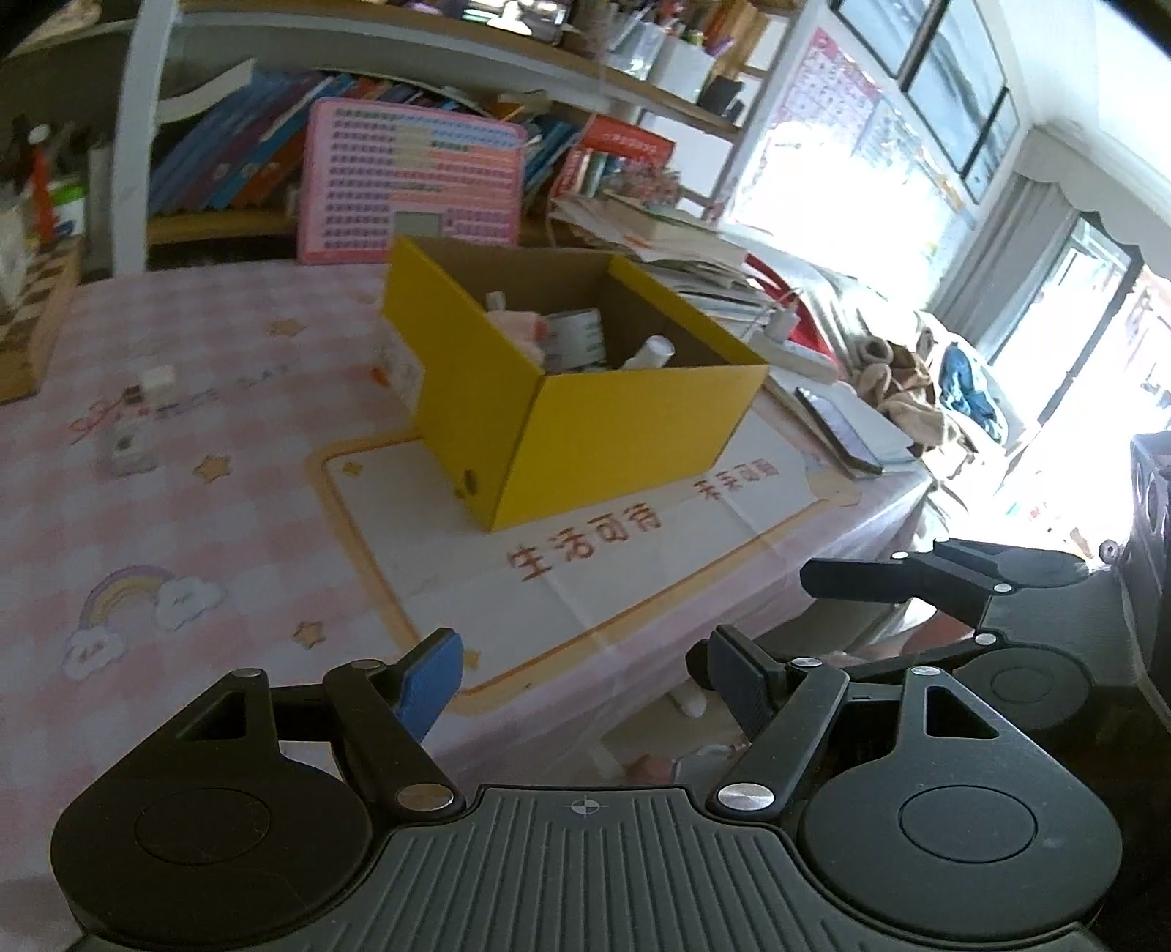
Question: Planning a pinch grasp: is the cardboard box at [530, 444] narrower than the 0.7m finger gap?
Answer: Yes

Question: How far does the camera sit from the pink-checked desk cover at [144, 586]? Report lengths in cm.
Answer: 22.0cm

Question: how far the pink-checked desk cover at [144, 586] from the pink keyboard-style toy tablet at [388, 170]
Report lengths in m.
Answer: 0.573m

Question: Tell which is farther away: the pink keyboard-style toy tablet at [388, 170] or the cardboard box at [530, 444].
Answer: The pink keyboard-style toy tablet

